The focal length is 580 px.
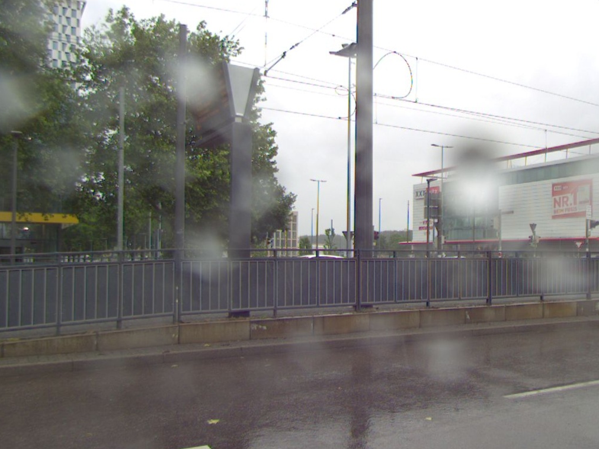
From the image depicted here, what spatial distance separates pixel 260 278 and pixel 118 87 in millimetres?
3088

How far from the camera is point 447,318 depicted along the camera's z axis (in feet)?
32.1

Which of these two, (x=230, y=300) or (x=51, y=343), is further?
(x=230, y=300)

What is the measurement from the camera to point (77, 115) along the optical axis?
36927mm

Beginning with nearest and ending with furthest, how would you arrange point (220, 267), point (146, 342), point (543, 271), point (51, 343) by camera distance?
point (51, 343)
point (146, 342)
point (220, 267)
point (543, 271)

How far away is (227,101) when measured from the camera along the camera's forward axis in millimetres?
8675

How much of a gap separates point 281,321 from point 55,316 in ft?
9.57

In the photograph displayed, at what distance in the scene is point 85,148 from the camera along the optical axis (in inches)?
1480

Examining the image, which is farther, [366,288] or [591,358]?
[591,358]

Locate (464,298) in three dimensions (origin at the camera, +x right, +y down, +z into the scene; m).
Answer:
(3.01, 1.29, 10.36)

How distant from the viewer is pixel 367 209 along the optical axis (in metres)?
9.73

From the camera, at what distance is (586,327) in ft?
33.0

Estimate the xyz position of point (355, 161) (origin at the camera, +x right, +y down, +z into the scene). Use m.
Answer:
(0.95, -1.01, 9.72)

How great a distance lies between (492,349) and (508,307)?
821 millimetres

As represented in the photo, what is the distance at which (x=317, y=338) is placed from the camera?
8183 mm

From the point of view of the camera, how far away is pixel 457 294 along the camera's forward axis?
399 inches

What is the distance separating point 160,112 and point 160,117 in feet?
11.2

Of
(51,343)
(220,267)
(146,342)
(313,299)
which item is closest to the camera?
(51,343)

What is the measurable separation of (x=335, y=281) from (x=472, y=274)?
286 centimetres

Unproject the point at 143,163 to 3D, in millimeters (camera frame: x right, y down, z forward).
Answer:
(-9815, -3712, 38107)

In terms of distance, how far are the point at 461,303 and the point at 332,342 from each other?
9.79 feet

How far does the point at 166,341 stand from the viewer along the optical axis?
7.67 metres

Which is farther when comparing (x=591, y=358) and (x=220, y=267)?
(x=591, y=358)
